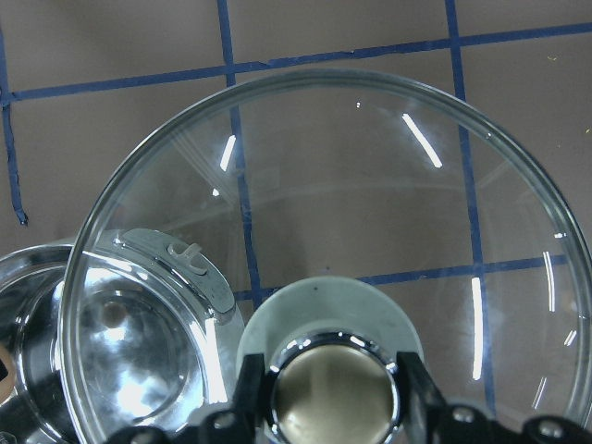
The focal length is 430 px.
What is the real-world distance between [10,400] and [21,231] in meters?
0.169

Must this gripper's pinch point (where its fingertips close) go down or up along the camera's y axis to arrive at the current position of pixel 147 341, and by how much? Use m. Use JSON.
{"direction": "down", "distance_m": 0.032}

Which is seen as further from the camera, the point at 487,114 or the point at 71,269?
the point at 487,114

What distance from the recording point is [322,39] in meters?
0.448

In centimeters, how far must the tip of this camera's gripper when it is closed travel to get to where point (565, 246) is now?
12.4

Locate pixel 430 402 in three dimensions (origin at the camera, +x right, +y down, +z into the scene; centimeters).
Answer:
(3.7, 5.2, 12.1)

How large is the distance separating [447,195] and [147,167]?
1.101 feet

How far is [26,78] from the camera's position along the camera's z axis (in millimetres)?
452

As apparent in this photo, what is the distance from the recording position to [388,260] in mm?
452

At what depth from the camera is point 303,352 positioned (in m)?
0.142

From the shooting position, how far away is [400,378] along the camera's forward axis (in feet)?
0.489

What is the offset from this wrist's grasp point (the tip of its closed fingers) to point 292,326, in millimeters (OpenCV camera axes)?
(-14, -20, 0)

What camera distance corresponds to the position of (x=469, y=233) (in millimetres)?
450

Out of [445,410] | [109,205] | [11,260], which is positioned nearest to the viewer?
[445,410]

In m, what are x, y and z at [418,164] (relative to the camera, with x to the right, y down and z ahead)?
(0.122, -0.057, 0.446)

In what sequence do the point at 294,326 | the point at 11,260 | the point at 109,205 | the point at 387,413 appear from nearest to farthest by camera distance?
1. the point at 387,413
2. the point at 294,326
3. the point at 109,205
4. the point at 11,260

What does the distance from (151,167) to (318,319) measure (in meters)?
0.107

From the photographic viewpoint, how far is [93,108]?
452 mm

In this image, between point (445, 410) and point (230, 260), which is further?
point (230, 260)

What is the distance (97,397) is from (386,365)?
147mm

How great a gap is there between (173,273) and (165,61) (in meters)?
0.280

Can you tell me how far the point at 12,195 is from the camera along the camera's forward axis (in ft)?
1.492

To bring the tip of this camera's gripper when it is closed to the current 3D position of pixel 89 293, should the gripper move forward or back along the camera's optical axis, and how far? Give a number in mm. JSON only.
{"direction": "forward", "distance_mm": 44}

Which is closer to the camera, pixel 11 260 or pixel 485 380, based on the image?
pixel 11 260

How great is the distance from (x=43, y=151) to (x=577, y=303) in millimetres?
490

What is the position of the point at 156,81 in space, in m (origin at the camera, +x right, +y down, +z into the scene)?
(-0.153, -0.145, 0.451)

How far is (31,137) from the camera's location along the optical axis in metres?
0.454
